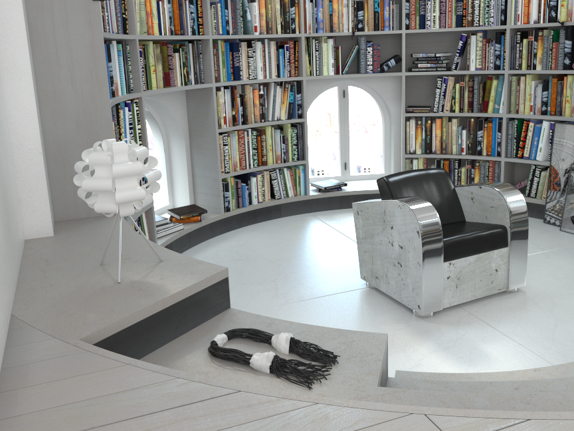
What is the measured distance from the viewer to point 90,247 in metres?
2.70

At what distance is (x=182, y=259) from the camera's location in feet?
8.15

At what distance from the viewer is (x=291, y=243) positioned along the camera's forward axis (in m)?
4.79

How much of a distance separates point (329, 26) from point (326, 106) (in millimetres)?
26837

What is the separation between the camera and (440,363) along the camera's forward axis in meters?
2.93

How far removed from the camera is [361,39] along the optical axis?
209 inches

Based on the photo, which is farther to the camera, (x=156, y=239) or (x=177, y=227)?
(x=177, y=227)

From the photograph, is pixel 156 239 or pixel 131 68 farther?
pixel 156 239

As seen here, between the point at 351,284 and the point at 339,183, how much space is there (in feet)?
6.51

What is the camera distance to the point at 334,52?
5361mm

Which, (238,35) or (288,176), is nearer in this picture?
(238,35)

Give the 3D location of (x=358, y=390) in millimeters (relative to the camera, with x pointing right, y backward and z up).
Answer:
(217, -1813, -527)

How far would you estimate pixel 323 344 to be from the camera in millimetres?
2091

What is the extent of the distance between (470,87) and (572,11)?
1030 millimetres

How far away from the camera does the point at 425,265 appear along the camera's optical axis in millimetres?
3282

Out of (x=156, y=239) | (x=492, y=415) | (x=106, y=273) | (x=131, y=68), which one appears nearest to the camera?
(x=492, y=415)

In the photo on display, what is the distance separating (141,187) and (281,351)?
797mm

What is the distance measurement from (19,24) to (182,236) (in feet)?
7.59

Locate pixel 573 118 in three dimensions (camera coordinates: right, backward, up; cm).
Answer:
(232, -470, 78)

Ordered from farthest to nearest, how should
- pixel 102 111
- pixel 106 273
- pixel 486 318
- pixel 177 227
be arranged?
1. pixel 177 227
2. pixel 486 318
3. pixel 102 111
4. pixel 106 273

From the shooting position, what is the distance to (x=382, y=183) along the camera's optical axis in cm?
381

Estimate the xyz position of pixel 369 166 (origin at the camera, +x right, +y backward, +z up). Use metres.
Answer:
(4.61, -32.91, 2.75)

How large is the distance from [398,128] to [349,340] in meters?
4.05
